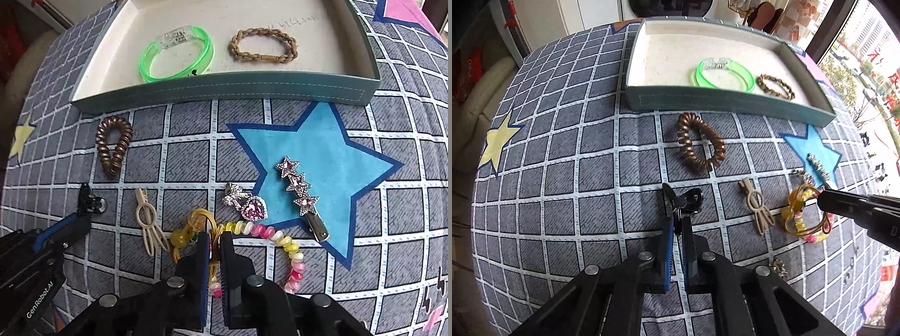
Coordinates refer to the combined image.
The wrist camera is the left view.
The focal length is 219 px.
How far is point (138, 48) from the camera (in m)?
0.221
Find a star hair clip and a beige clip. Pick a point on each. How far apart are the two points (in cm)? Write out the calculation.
Star hair clip: at (301, 196), depth: about 13.3 cm
Beige clip: at (147, 222), depth: about 16.8 cm
Gap in the image plane: about 11.2 cm
Depth gap = 16.8 - 13.3 = 3.5 cm
Distance = sqrt(gap in the image plane^2 + depth gap^2) = sqrt(11.2^2 + 3.5^2) = 11.7 cm
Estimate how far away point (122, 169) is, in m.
0.188
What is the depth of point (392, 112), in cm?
12.5
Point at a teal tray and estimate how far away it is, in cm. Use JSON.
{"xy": [225, 91], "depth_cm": 15.8}
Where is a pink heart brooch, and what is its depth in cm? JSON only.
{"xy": [249, 207], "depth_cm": 14.5}
